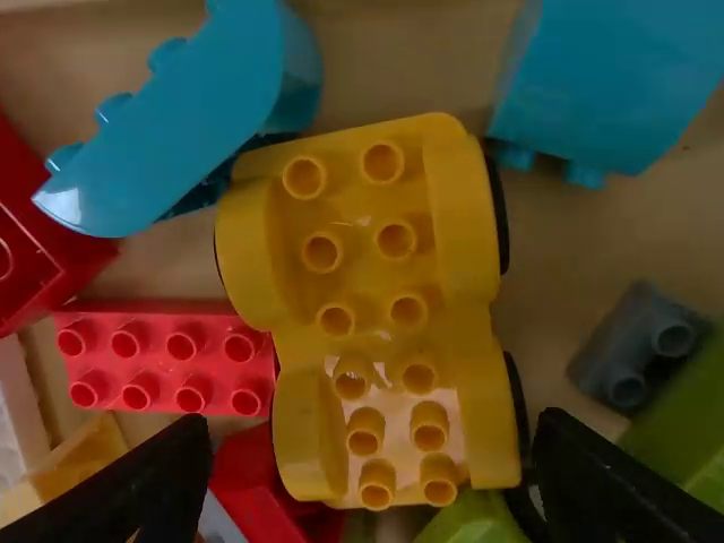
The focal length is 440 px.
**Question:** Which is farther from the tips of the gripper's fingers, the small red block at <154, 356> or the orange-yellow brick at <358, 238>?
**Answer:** small red block

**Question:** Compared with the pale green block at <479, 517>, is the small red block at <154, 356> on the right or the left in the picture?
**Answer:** left

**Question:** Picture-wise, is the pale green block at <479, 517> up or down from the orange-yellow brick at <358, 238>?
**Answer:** down

